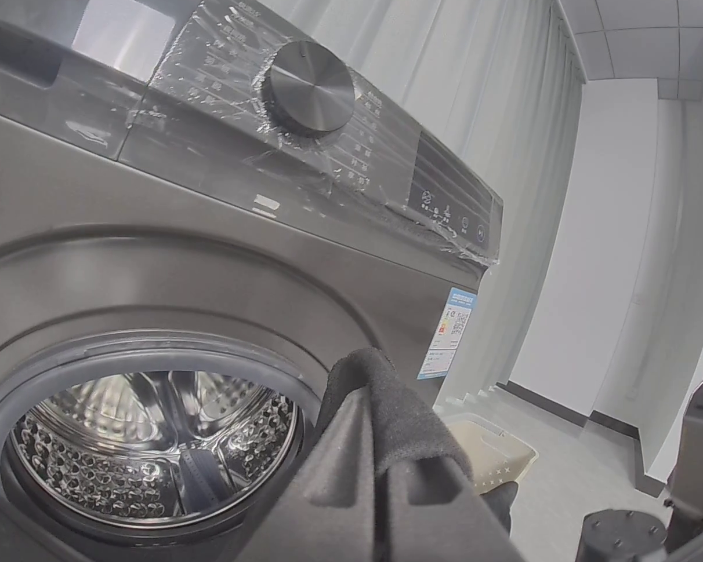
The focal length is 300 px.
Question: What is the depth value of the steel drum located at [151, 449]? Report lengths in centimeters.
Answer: From where the picture was taken, the steel drum located at [151, 449] is about 47.6 centimeters away.

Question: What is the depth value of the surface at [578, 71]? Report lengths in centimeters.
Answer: From where the picture was taken, the surface at [578, 71] is about 186.1 centimeters away.

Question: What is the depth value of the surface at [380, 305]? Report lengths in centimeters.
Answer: From where the picture was taken, the surface at [380, 305] is about 26.5 centimeters away.

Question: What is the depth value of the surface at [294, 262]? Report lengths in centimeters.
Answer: From where the picture was taken, the surface at [294, 262] is about 20.4 centimeters away.

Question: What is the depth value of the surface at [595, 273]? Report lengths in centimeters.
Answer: From where the picture was taken, the surface at [595, 273] is about 185.4 centimeters away.

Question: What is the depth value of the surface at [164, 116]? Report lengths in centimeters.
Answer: From where the picture was taken, the surface at [164, 116] is about 12.5 centimeters away.

